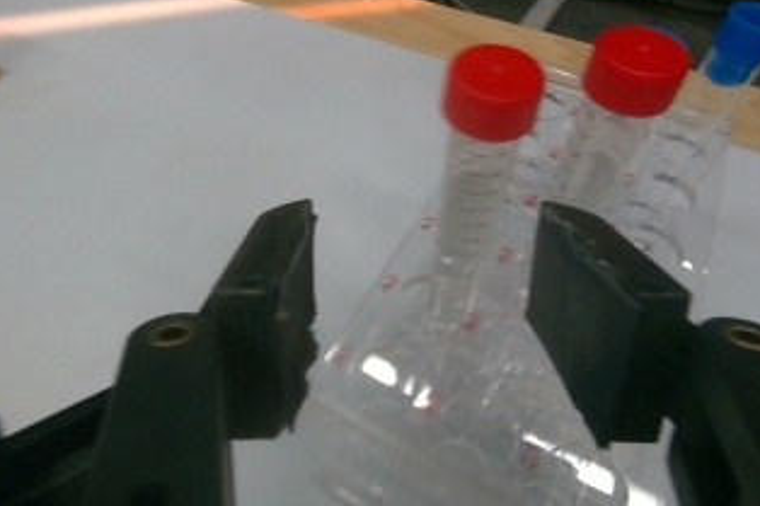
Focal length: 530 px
Input: Does the width of the red cap at (494, 76) exceed 40 millimeters?
Output: No.
Input: Direction check: does moving the red cap at (494, 76) to the blue cap at (758, 27) mean going left or right in the image?
Output: Right.
